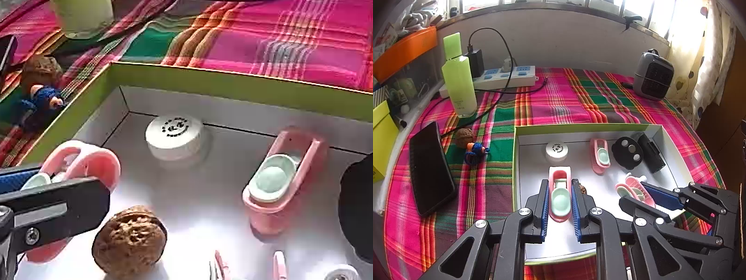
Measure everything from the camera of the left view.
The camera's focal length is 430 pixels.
In reality, the white round cap near (177,139) is 28 mm wide.
